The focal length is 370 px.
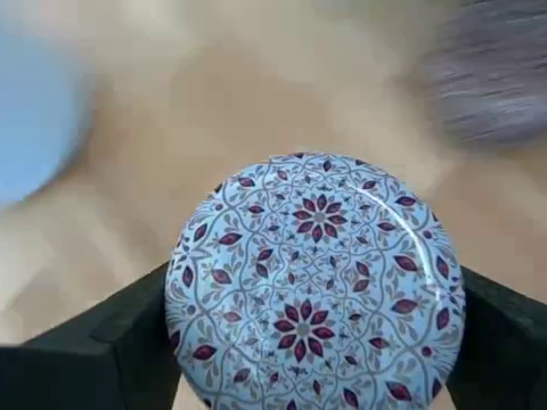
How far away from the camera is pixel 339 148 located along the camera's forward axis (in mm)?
196

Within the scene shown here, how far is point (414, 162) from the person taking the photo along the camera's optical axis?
7.23 inches

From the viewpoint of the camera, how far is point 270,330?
6.8 centimetres

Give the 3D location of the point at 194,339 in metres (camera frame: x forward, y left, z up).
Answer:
(0.069, 0.015, -0.025)

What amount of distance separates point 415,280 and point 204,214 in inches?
1.76

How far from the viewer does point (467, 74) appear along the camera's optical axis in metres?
0.150

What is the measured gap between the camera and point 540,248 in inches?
6.36

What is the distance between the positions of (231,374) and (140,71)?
228mm

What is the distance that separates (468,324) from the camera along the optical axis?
2.98 inches

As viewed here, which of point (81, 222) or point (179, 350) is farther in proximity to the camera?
point (81, 222)

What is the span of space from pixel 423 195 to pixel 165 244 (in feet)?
0.469

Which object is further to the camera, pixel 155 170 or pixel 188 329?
pixel 155 170

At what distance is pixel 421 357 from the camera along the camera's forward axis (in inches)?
2.56

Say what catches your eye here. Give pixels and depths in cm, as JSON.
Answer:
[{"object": "patterned tin", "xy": [315, 286], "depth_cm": 7.1}]

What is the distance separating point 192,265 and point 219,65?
7.17 inches

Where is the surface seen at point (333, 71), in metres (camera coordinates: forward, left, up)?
(0.205, -0.033, 0.075)

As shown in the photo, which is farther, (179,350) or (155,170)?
(155,170)

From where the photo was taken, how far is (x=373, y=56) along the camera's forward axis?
0.200 meters
